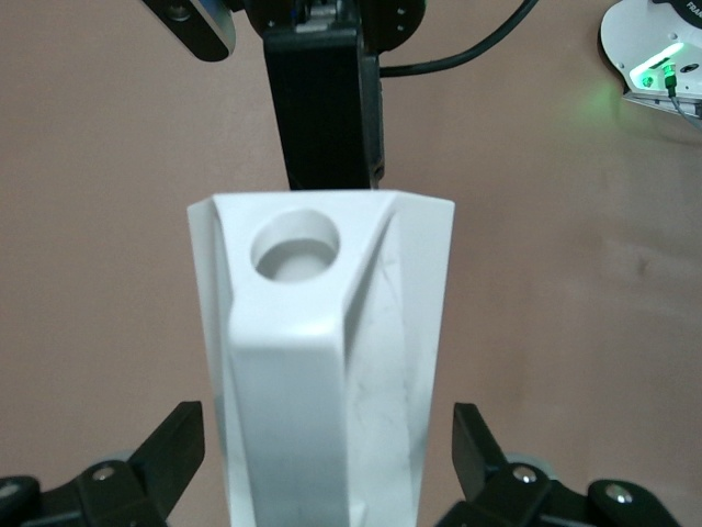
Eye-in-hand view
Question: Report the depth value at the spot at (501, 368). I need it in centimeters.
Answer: about 57.7 cm

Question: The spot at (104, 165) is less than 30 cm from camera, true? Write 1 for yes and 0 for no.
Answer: 0

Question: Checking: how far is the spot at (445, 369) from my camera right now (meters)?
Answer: about 0.562 m

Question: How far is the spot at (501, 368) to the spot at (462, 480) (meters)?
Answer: about 0.473 m

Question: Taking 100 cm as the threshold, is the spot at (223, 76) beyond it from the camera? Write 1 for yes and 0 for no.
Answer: 0

